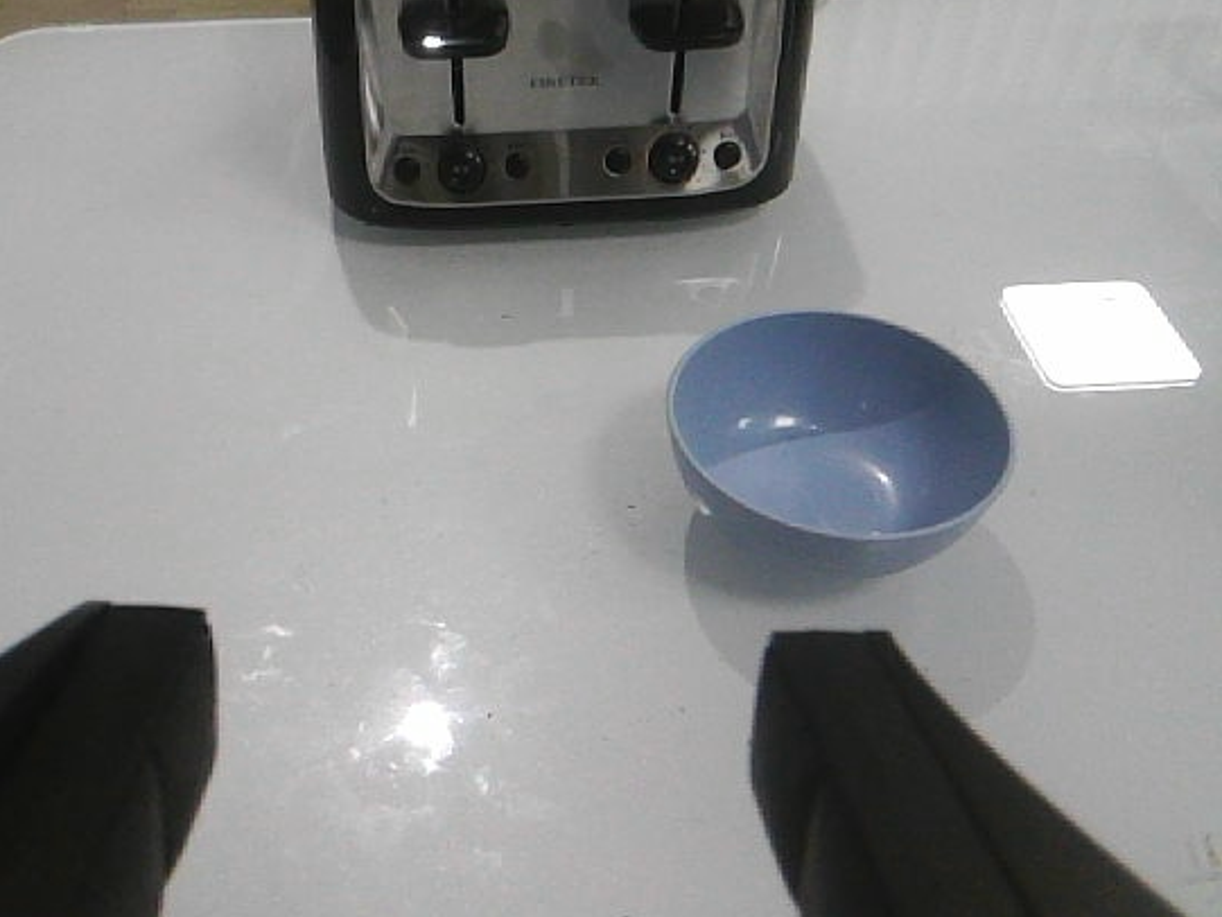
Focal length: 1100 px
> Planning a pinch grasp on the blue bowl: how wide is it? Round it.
~13 centimetres
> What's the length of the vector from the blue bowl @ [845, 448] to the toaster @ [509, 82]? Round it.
~26 centimetres
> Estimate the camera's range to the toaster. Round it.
~58 centimetres
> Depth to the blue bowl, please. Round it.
~50 centimetres
